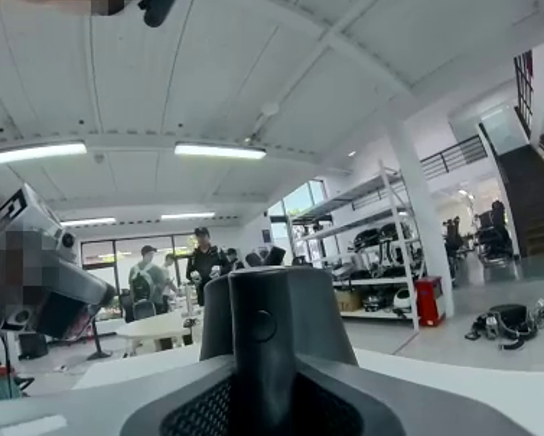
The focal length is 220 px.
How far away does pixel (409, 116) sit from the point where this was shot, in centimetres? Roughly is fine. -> I'd estimate 253 centimetres.
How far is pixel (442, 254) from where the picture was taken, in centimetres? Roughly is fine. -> Its depth is about 222 centimetres.
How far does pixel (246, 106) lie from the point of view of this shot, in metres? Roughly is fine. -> 2.48 metres from the camera.
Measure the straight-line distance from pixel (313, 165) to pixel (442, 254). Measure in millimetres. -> ~2528 millimetres
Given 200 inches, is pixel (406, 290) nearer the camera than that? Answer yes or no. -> Yes
